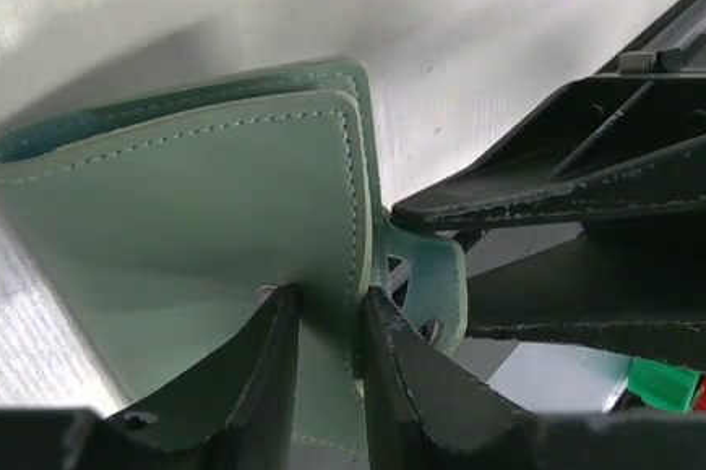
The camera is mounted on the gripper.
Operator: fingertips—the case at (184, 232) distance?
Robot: The fingertips are 3.5 cm from the case at (184, 232).
